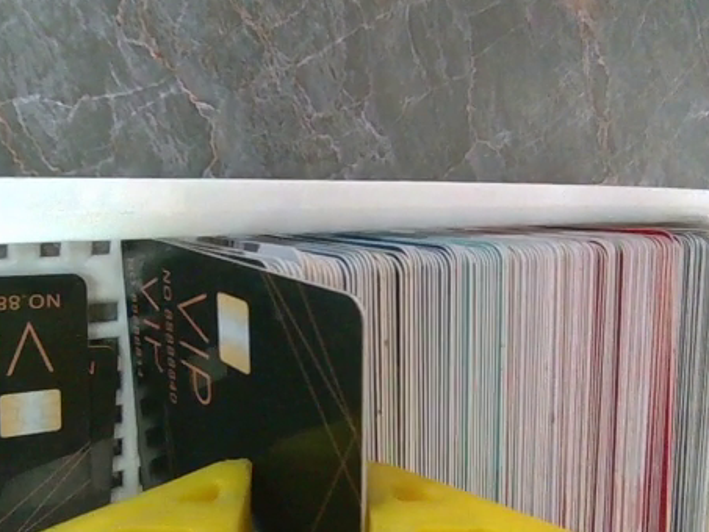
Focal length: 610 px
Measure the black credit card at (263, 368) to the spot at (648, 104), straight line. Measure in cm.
18.6 cm

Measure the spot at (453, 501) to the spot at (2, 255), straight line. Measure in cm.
9.1 cm

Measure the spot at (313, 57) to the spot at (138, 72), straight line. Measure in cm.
4.2 cm

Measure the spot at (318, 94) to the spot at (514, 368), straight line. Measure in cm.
7.8 cm

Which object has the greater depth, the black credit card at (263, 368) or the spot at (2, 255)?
the spot at (2, 255)

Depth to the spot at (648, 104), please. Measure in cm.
21.5 cm

